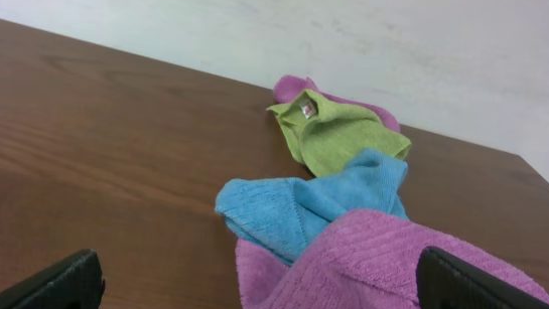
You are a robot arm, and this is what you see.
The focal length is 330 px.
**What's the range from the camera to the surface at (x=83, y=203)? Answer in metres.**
about 0.291 m

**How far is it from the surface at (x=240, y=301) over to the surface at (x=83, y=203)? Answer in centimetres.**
about 16.9 cm

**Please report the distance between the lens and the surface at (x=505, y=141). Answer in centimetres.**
about 67.3 cm

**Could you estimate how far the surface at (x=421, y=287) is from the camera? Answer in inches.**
about 3.7 in

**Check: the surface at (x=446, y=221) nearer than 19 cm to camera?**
no

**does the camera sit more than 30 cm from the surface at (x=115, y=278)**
no

